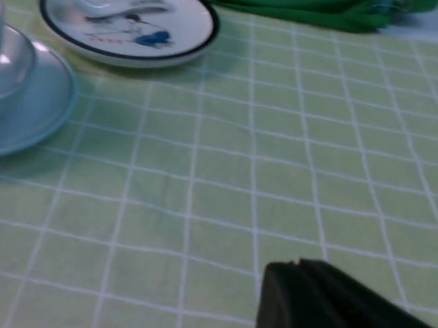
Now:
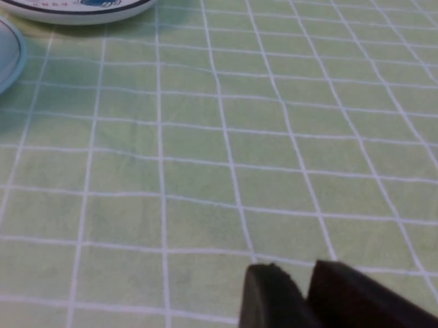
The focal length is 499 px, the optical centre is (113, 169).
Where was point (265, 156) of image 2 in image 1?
[288, 226]
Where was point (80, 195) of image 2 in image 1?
[108, 246]
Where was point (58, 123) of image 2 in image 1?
[96, 168]
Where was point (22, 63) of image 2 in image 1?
[69, 106]
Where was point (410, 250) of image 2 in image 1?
out of view
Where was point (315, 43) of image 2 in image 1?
[356, 108]
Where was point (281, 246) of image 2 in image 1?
hidden
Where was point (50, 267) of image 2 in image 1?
[72, 316]
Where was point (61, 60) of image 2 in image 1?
[106, 102]
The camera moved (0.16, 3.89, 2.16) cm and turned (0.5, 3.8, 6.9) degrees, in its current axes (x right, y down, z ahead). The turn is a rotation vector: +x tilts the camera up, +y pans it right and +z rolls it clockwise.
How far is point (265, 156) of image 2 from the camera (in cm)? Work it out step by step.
Match in image 1: (288, 226)
Lens distortion: small
Corrected for the turn = (288, 226) rotated by (-0.5, -3.8, -6.9) degrees = (258, 210)
Parallax in y = 210 − 156 = 54 px
Pixels from centre = 210 − 169 = 41 px
Depth = (focal length × move down − pixels from centre × move ahead) / parallax = (499 × 3.89 − 41 × 2.16) / 54 = (1941.11 − 88.56) / 54 = 1852.55 / 54 = 34.3 cm
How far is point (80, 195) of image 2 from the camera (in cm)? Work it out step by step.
Match in image 1: (108, 246)
Lens distortion: small
Corrected for the turn = (108, 246) rotated by (-0.5, -3.8, -6.9) degrees = (84, 253)
Parallax in y = 253 − 195 = 58 px
Pixels from centre = 253 − 169 = 84 px
Depth = (focal length × move down − pixels from centre × move ahead) / parallax = (499 × 3.89 − 84 × 2.16) / 58 = (1941.11 − 181.44) / 58 = 1759.67 / 58 = 30.3 cm
